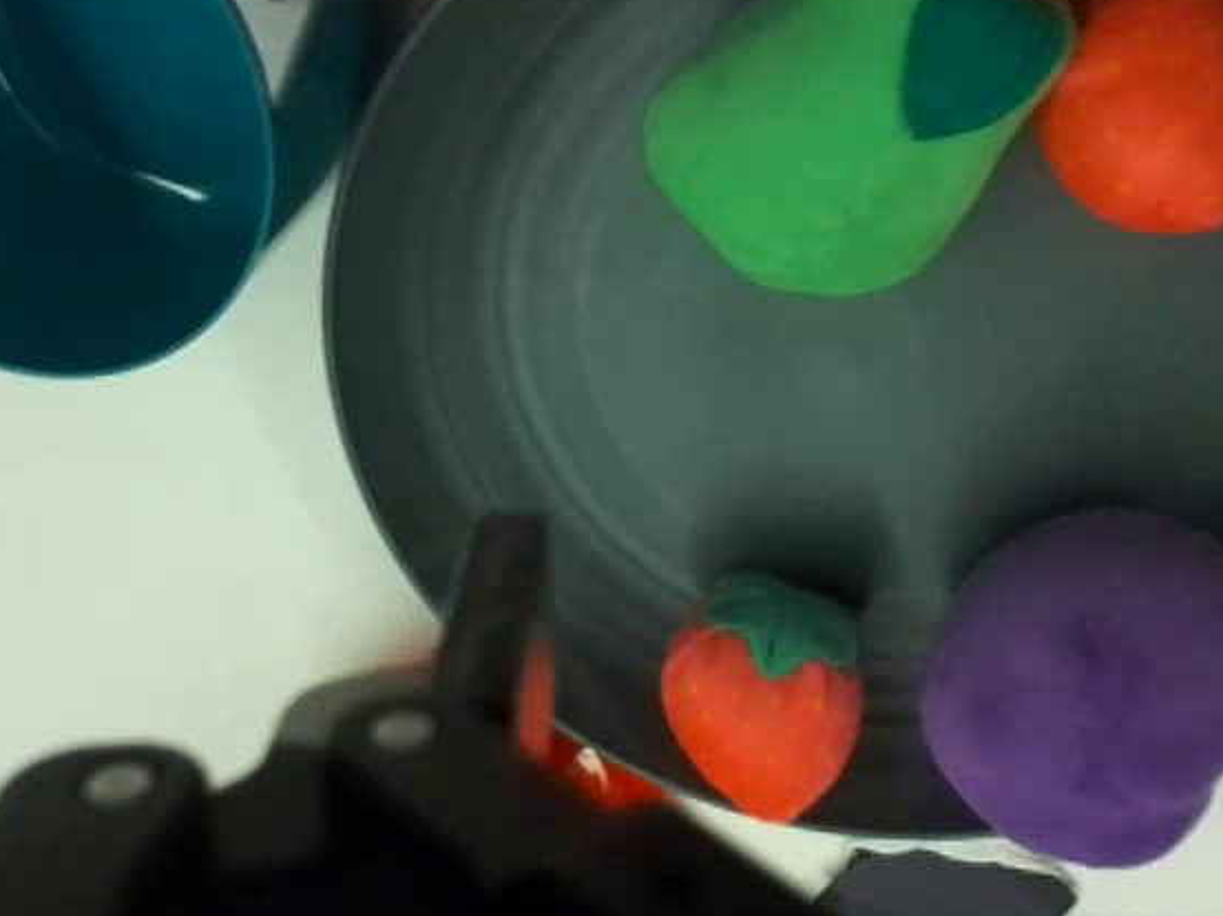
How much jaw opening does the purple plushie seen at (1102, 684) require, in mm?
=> around 67mm
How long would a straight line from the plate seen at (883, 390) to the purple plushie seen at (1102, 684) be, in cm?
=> around 8.7cm
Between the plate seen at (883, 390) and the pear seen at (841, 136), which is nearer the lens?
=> the pear
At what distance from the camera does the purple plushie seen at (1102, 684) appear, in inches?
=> around 13.6in
